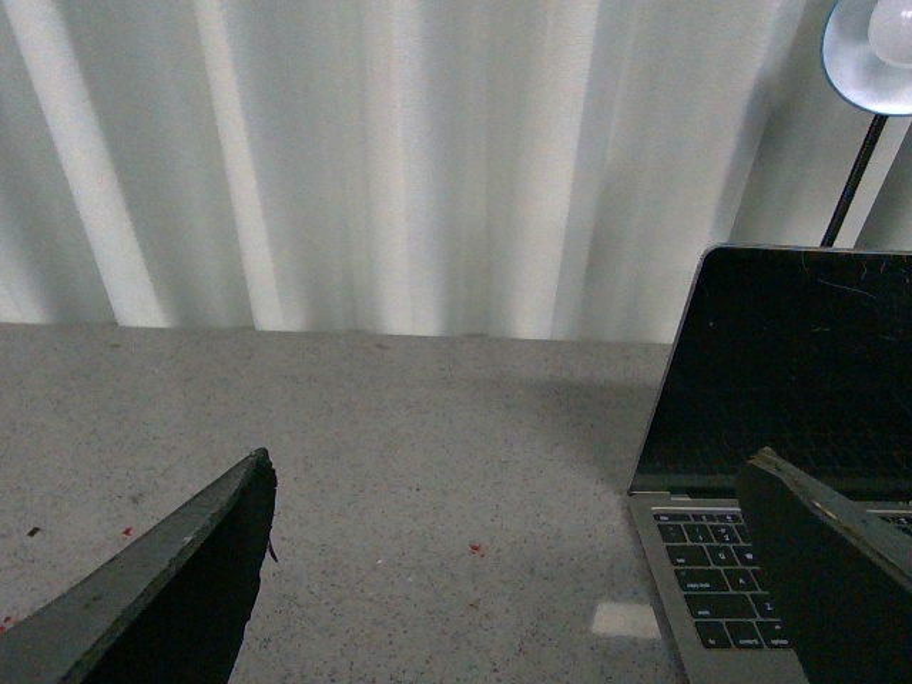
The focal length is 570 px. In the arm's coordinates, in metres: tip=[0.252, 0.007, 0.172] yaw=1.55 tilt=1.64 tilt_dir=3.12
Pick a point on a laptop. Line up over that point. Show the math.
Laptop: pixel (770, 428)
Going straight down, the gripper lands: below the image
Offset right in the image ≈ 0.214 m
Offset up in the image ≈ 0.247 m
Image right, in the arm's axes = (cos(yaw), sin(yaw)) = (cos(1.55), sin(1.55)) = (0.021, 1.000)
Image up, in the arm's axes = (-sin(yaw), cos(yaw)) = (-1.000, 0.021)
Move = offset right × image right + offset up × image up = 0.214 × (0.021, 1.000) + 0.247 × (-1.000, 0.021) = (-0.243, 0.219) m
Target = tip + move = (0.252, 0.007) + (-0.243, 0.219) = (0.009, 0.226) m
Length of the move = √((-0.243)² + 0.219²) = 0.327 m
Lined up to begin with (within 0.02 m)? 0.327 ≥ 0.02, so no
